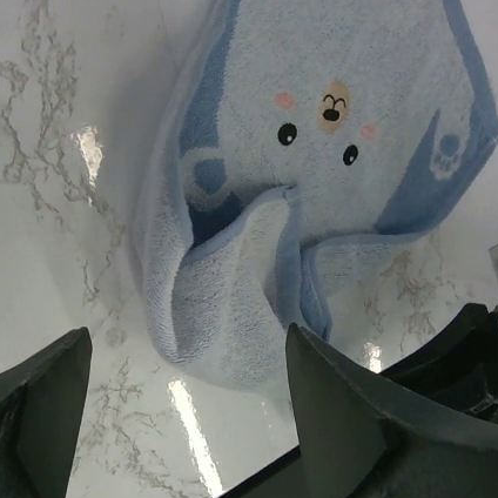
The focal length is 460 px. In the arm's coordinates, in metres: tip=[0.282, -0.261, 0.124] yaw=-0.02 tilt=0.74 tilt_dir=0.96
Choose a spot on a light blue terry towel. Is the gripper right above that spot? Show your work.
Light blue terry towel: pixel (329, 126)
Where the gripper would land: (92, 261)
Offset right in the image ≈ 0.157 m
Offset up in the image ≈ 0.071 m
Image right, in the arm's axes = (cos(yaw), sin(yaw)) = (cos(-0.02), sin(-0.02)) = (1.000, -0.020)
Image up, in the arm's axes = (-sin(yaw), cos(yaw)) = (0.020, 1.000)
Move = offset right * image right + offset up * image up = 0.157 * (1.000, -0.020) + 0.071 * (0.020, 1.000) = (0.158, 0.068) m
Goal = tip + move = (0.282, -0.261) + (0.158, 0.068) = (0.440, -0.193) m
Distance to move = sqrt(0.158^2 + 0.068^2) = 0.172 m
Lined up (within 0.02 m)? 0.172 >= 0.02, so no
